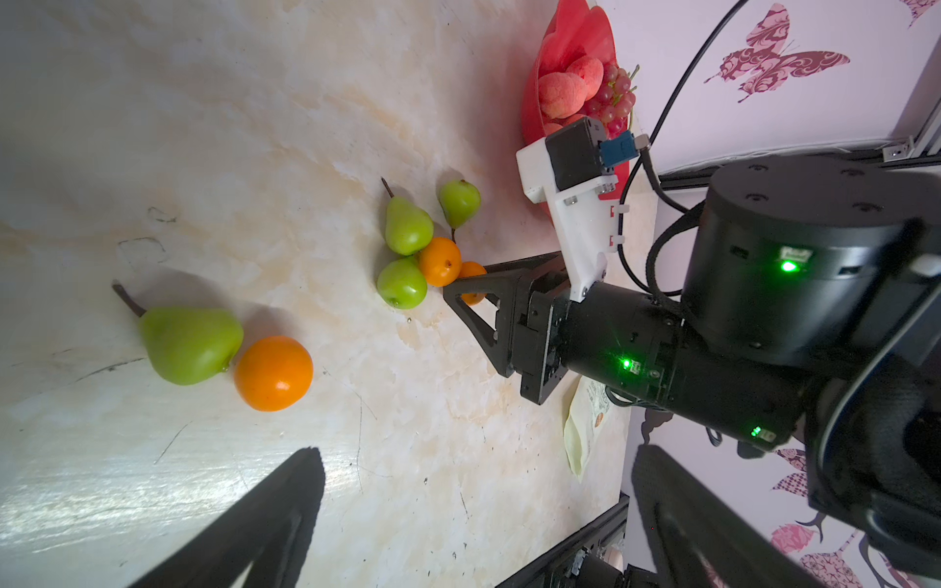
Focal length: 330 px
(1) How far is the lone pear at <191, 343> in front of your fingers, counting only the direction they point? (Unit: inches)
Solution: Close to 1.7 in.
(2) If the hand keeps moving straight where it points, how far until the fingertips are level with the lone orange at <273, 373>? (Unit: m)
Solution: About 0.054 m, forward only.
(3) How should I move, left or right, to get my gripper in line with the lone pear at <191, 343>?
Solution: My answer: left.
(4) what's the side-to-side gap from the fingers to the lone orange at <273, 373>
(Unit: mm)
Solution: My estimate is 89 mm left.
